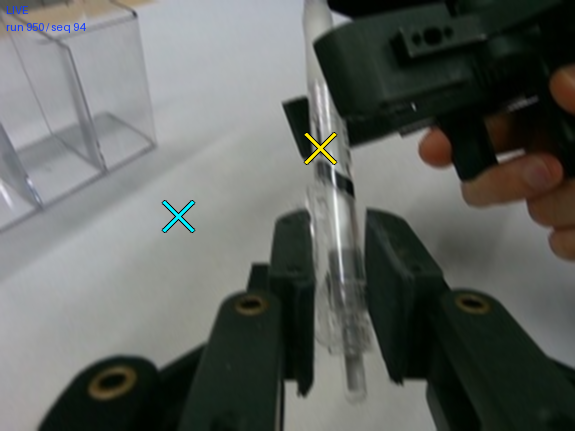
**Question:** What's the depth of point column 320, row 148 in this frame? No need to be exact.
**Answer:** 4 inches.

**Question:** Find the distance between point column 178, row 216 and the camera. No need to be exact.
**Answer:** 9 inches.

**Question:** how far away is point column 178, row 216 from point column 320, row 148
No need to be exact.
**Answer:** 6 inches.

